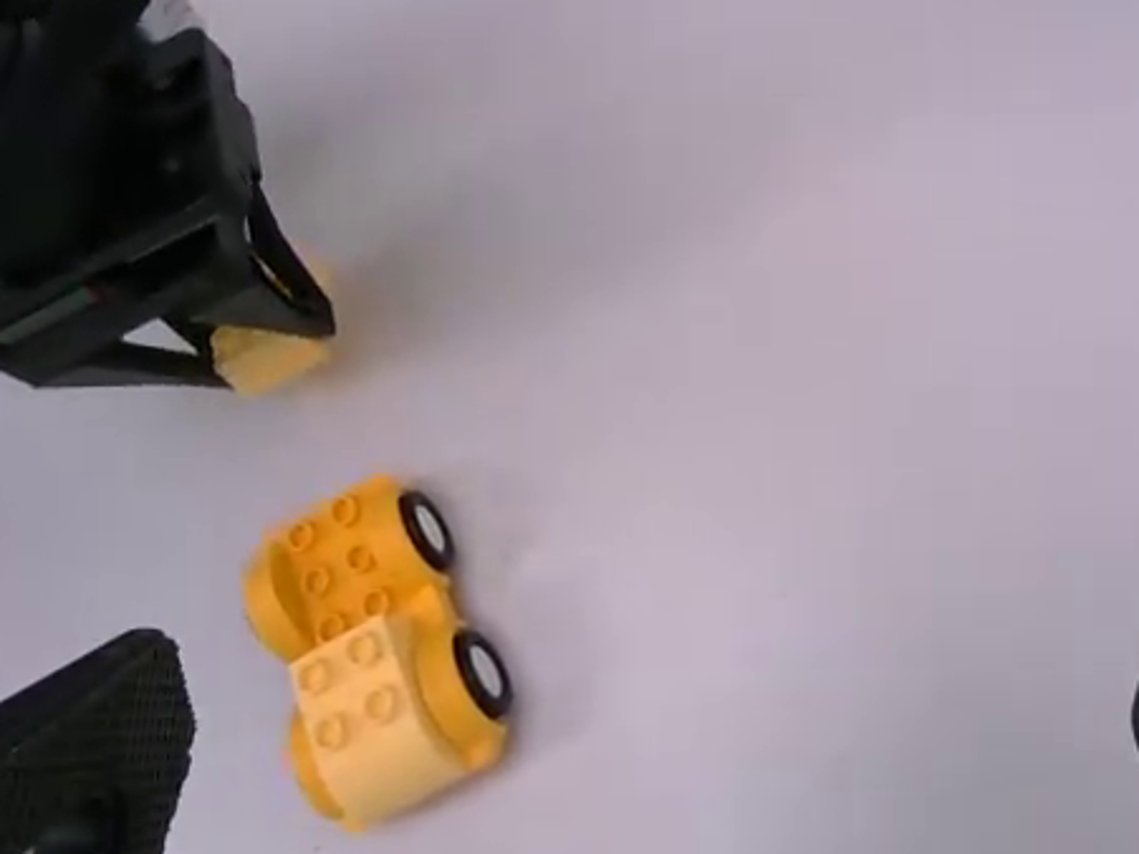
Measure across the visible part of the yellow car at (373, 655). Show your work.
Physical span: about 9.6 cm
Opposite edges: (313, 508), (429, 793)
Apparent span = sqrt((429 - 313)^2 + (793 - 508)^2) = 308 px
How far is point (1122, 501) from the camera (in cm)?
28.0
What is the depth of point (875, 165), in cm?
33.5
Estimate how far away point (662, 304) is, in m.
0.336
